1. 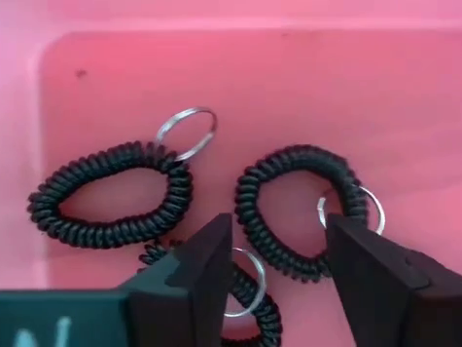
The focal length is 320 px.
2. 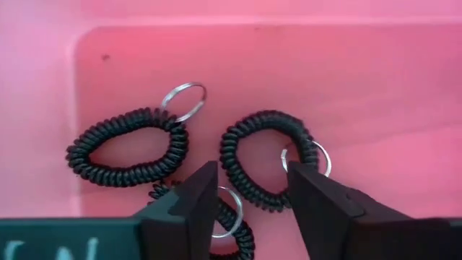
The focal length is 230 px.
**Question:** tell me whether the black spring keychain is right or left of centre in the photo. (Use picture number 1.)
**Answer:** Left.

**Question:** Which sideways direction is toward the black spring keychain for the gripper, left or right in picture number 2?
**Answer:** Left.

